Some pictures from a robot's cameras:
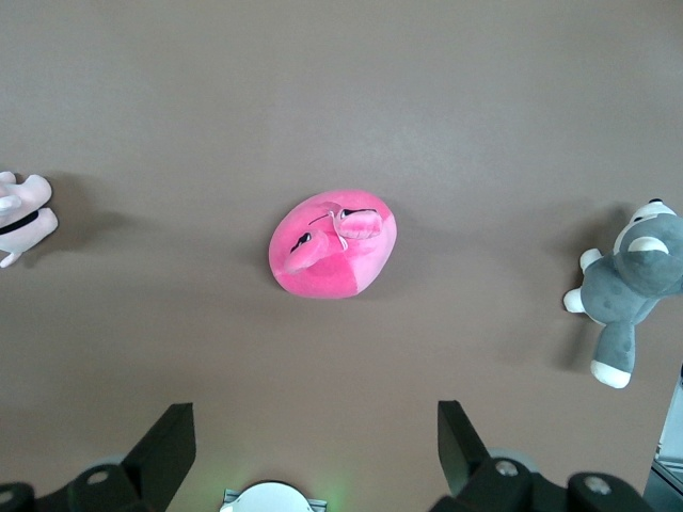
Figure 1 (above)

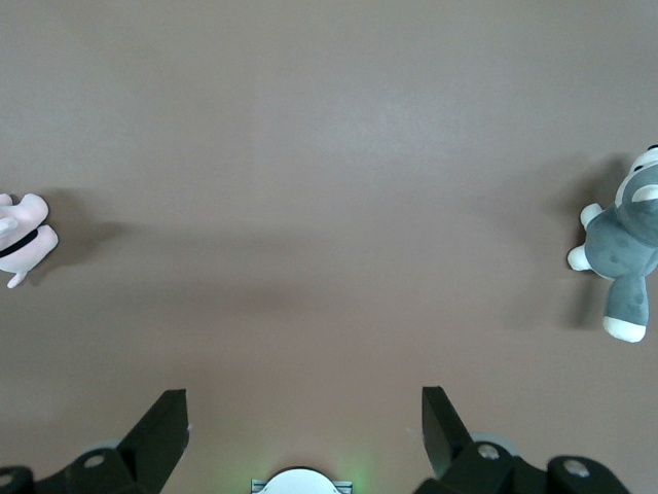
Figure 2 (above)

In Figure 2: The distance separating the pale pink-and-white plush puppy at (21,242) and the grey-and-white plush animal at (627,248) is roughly 88.1 centimeters.
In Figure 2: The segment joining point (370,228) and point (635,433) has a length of 63.0 centimeters.
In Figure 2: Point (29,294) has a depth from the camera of 65.2 centimeters.
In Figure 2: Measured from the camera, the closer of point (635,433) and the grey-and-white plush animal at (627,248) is the grey-and-white plush animal at (627,248).
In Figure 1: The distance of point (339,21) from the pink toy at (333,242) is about 34.8 centimeters.
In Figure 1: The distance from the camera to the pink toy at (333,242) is 51.6 centimeters.
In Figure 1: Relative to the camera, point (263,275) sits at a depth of 67.6 centimeters.
